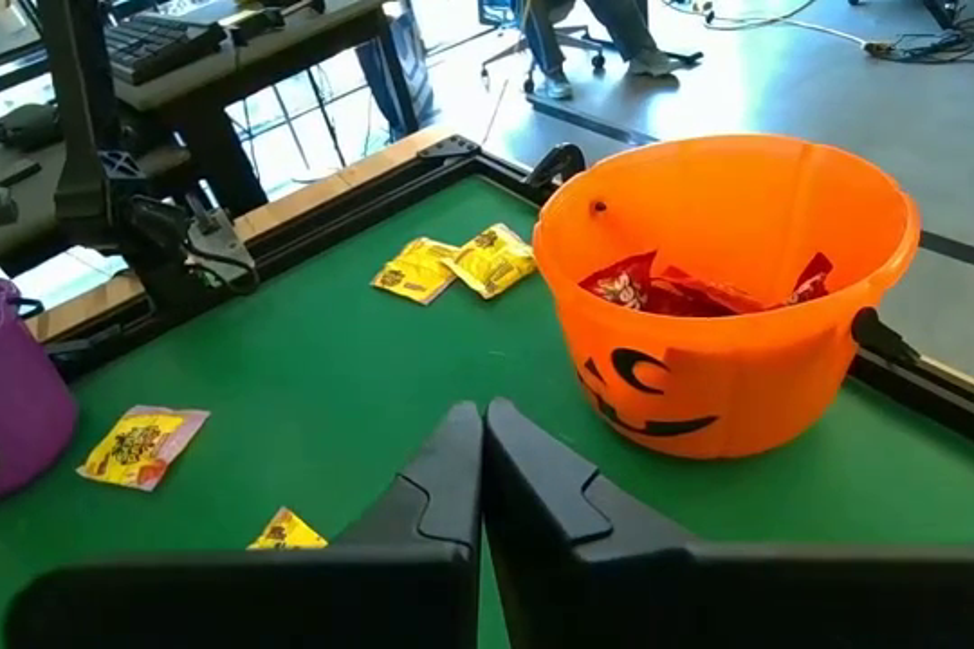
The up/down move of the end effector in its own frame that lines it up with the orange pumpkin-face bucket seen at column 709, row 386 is 7.1 centimeters down.
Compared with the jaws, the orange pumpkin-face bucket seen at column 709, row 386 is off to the right.
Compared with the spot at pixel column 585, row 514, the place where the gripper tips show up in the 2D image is higher.
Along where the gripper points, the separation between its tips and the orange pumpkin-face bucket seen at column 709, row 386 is 15.7 centimeters.
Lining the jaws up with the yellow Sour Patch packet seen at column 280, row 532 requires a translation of 10.8 centimeters left and 20.6 centimeters down.
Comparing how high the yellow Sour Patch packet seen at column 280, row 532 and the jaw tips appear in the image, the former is lower.
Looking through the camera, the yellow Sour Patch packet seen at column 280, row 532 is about 38.2 centimeters away.
